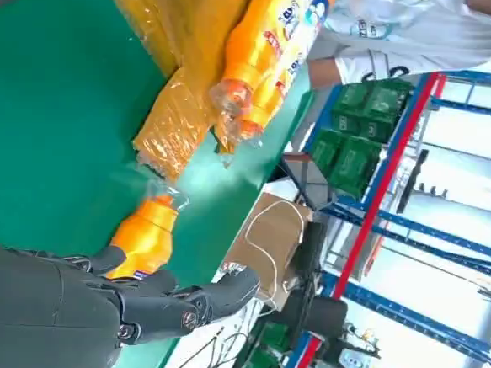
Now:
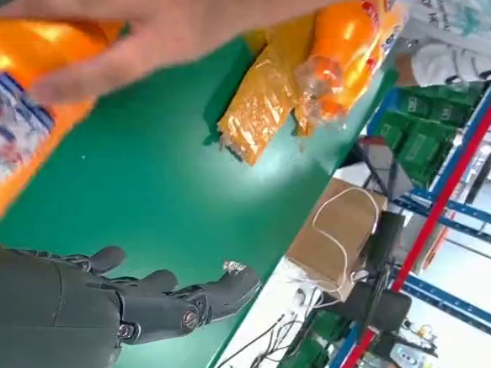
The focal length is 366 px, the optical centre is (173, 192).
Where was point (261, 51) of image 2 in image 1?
[173, 74]
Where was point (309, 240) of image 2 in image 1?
[242, 253]
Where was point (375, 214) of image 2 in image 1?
[300, 225]
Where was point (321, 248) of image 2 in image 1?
[253, 260]
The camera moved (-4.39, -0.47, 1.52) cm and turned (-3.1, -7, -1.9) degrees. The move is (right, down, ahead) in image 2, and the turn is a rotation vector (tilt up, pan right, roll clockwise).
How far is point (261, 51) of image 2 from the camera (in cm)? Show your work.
In image 1: (173, 74)
Lens distortion: small
Without the rotation = (173, 74) rotated by (3.1, 7, 1.9) degrees = (223, 51)
Shift in x = 223 - 261 = -38 px
Pixels from centre = 223 - 173 = 50 px
Depth = (focal length * move right - pixels from centre * move ahead) / shift = (366 * (-4.39) - 50 * 1.52) / (-38) = (-1606.74 - 76) / (-38) = -1682.74 / (-38) = 44.3 cm
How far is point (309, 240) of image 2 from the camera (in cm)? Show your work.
In image 1: (242, 253)
Lens distortion: small
Without the rotation = (242, 253) rotated by (3.1, 7, 1.9) degrees = (287, 237)
Shift in x = 287 - 309 = -22 px
Pixels from centre = 287 - 173 = 114 px
Depth = (focal length * move right - pixels from centre * move ahead) / shift = (366 * (-4.39) - 114 * 1.52) / (-22) = (-1606.74 - 173.28) / (-22) = -1780.02 / (-22) = 80.9 cm
